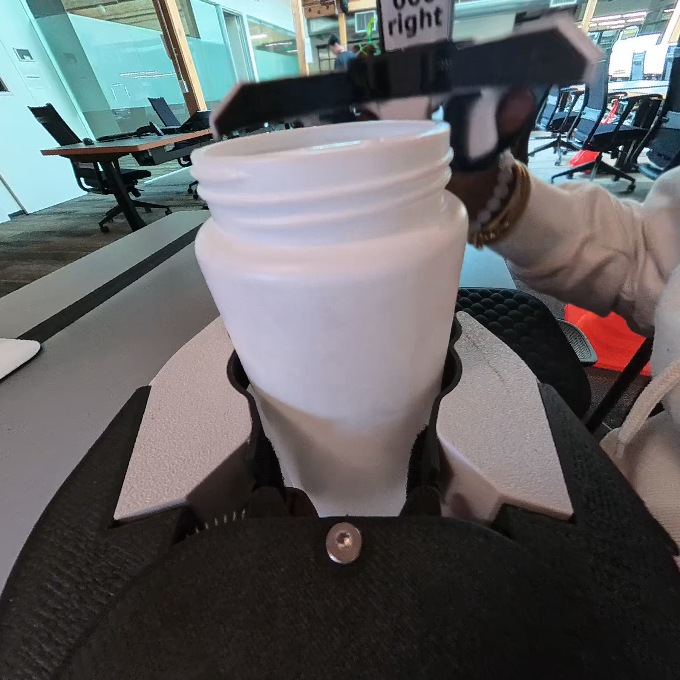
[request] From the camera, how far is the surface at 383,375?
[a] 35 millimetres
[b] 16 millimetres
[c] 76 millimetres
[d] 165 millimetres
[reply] [c]
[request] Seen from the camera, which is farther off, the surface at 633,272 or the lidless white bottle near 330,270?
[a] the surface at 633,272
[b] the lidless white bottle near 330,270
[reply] [a]
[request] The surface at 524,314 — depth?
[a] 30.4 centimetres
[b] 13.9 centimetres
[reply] [a]
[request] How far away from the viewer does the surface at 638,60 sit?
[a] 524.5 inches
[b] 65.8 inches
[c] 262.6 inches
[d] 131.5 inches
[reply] [d]
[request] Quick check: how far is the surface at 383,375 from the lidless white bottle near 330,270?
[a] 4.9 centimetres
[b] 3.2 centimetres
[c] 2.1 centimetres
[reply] [b]
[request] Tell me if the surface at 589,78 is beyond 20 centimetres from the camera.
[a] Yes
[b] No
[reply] [b]
